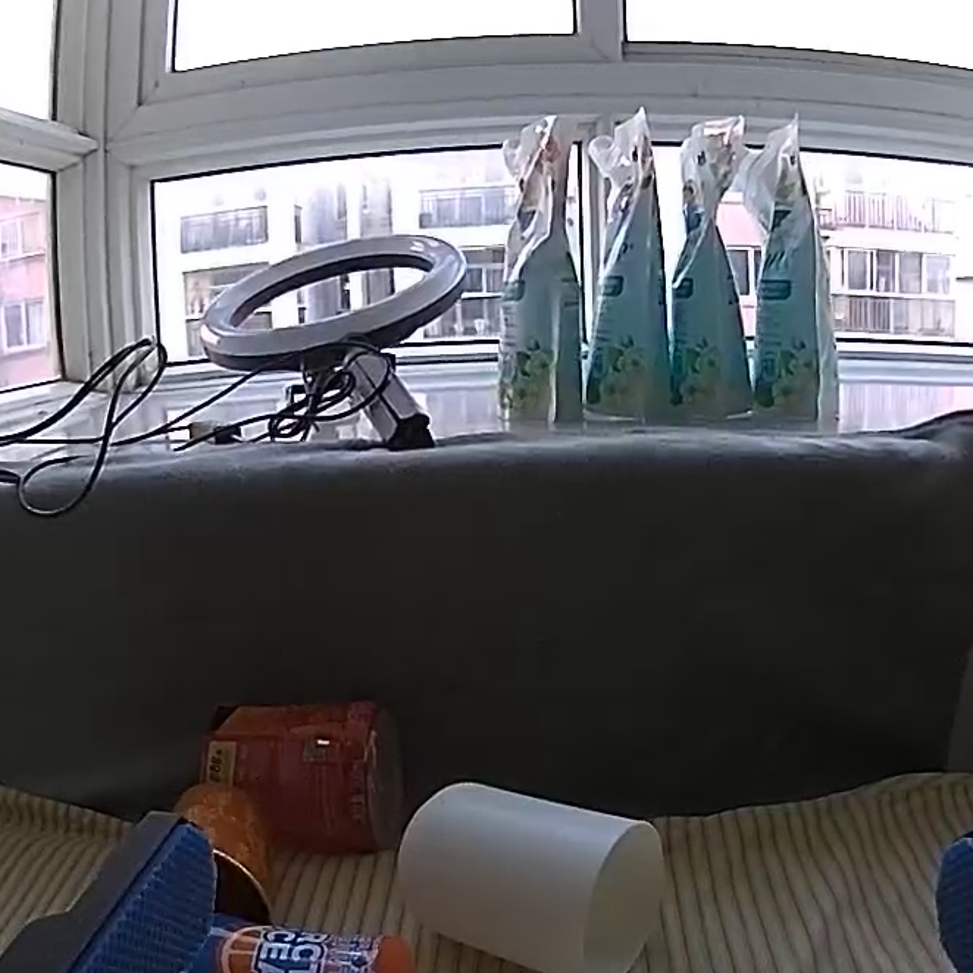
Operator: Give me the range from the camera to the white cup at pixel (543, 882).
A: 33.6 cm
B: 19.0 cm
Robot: A: 33.6 cm
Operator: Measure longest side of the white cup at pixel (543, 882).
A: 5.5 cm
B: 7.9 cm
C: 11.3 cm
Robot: C: 11.3 cm
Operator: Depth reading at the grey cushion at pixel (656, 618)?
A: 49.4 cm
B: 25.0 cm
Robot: A: 49.4 cm
